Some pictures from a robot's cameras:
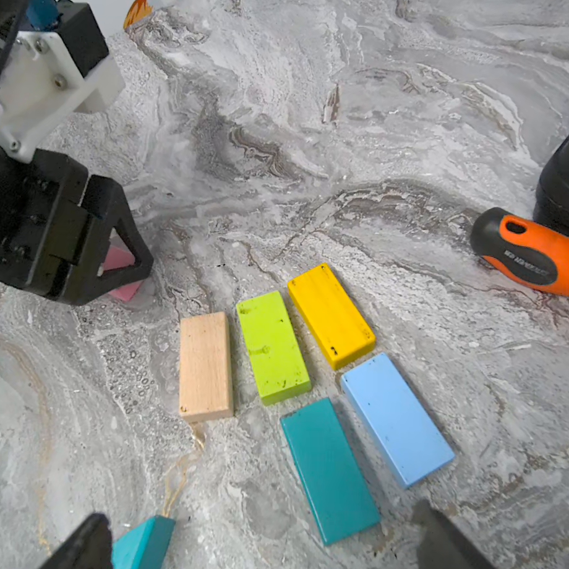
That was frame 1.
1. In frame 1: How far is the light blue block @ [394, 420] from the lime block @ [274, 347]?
7.5 cm.
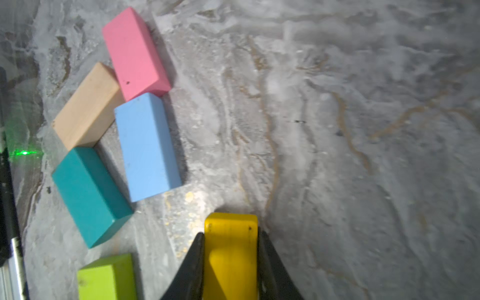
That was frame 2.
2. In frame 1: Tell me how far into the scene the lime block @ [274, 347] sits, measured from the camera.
24.3 cm.
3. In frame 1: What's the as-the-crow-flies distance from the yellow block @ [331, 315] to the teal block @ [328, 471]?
8.4 cm.
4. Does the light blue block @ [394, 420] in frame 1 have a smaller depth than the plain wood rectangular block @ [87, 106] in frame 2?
No.
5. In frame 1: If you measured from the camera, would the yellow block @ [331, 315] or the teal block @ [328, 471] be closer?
The teal block.
